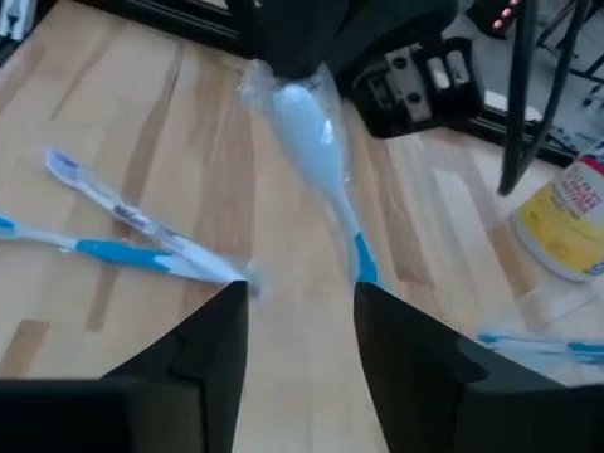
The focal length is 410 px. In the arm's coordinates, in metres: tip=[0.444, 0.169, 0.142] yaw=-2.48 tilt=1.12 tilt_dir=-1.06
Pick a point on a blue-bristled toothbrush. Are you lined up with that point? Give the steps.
Blue-bristled toothbrush: pixel (592, 351)
Going straight down, the gripper lands at: (194, 446)
Gap right in the image: about 0.226 m
Gap up in the image: about 0.053 m
Image right, in the arm's axes = (cos(yaw), sin(yaw)) = (cos(-2.48), sin(-2.48)) = (-0.789, -0.614)
Image up, in the arm's axes = (-sin(yaw), cos(yaw)) = (0.614, -0.789)
Move = gap right * image right + gap up * image up = 0.226 * (-0.789, -0.614) + 0.053 * (0.614, -0.789) = (-0.146, -0.181) m
Goal = tip + move = (0.444, 0.169) + (-0.146, -0.181) = (0.298, -0.012) m
Length of the move = sqrt((-0.146)^2 + (-0.181)^2) = 0.233 m
Lined up (within 0.02 m)? 0.233 >= 0.02, so no
